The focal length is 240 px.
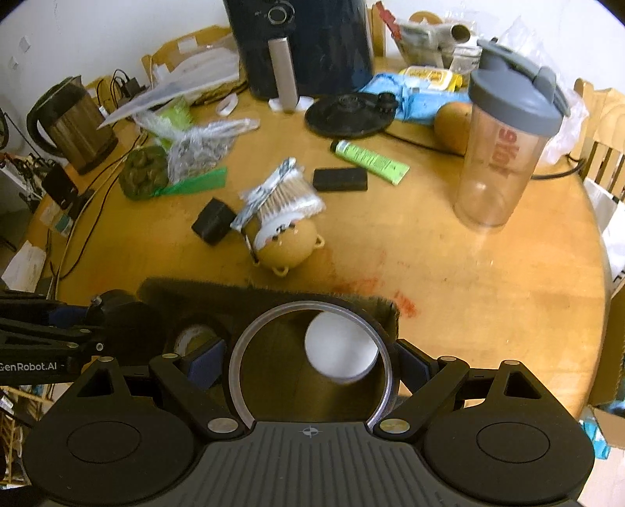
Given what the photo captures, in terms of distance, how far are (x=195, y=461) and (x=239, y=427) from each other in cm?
1.7

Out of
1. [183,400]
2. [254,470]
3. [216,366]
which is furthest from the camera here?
[216,366]

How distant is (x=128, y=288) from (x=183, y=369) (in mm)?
220

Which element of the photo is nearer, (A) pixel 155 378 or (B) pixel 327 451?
(B) pixel 327 451

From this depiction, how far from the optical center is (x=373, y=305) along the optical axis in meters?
0.160

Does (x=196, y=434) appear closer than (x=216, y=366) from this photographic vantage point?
Yes

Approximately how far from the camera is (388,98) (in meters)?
0.252

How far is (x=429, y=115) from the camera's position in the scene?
0.247 metres

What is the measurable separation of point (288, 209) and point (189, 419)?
7.99 inches

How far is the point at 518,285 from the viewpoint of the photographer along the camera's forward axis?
0.188 metres

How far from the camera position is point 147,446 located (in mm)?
37

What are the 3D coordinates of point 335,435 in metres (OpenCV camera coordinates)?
(0.006, 0.043, 0.052)

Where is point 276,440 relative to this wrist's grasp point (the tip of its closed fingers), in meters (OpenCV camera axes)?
(-0.010, 0.007, -0.079)

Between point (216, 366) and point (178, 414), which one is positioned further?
point (216, 366)

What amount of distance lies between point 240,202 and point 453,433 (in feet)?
0.913

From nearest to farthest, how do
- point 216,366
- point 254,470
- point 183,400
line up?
point 254,470 < point 183,400 < point 216,366

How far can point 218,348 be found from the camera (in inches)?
4.51

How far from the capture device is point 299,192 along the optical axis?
0.782 ft

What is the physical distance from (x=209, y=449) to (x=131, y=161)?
37.8 cm

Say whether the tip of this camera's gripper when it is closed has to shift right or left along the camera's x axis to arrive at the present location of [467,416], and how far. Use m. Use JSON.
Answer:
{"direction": "right", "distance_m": 0.045}

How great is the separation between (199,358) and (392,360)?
9.5 cm

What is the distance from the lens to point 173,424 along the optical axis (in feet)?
0.158

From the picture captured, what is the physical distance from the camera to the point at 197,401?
0.201ft

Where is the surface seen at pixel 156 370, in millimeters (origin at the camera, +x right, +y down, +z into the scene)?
(-58, 38, 72)

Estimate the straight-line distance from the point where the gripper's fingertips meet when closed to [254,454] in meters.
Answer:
0.087

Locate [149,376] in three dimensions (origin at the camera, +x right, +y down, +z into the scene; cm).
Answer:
(-6.3, 4.1, 7.2)
